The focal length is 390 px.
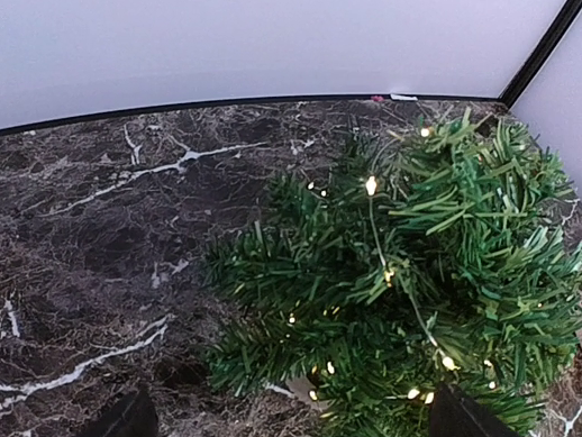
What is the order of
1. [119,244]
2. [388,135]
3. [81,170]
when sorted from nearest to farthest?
[119,244] < [81,170] < [388,135]

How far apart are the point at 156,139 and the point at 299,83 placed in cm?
25.4

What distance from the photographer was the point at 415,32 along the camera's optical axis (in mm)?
578

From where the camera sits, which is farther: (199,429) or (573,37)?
(573,37)

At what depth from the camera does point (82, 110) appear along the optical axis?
457 millimetres

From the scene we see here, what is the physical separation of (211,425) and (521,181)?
0.290m

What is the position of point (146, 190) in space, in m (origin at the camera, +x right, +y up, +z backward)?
(-0.159, 0.031, -0.406)

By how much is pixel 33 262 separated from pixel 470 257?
37.2 centimetres

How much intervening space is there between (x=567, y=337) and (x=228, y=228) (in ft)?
1.101

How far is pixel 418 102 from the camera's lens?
26.34 inches

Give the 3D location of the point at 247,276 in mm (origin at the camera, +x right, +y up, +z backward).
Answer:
(-21, -29, -189)

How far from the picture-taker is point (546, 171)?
14.7 cm

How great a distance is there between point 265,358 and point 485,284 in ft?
0.383

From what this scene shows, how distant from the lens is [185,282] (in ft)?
1.178

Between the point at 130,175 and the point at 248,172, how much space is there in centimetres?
14.0

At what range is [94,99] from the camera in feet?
1.492

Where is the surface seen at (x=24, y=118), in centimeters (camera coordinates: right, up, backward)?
(-35.9, 13.2, -42.0)

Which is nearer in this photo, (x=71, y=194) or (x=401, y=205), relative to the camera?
(x=401, y=205)

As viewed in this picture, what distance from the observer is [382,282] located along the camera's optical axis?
14.0 centimetres

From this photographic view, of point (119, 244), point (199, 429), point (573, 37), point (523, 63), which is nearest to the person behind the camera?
point (199, 429)

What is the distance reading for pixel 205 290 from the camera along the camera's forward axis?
360 millimetres

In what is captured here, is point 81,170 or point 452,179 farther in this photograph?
point 81,170

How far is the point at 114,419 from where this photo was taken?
0.074 meters
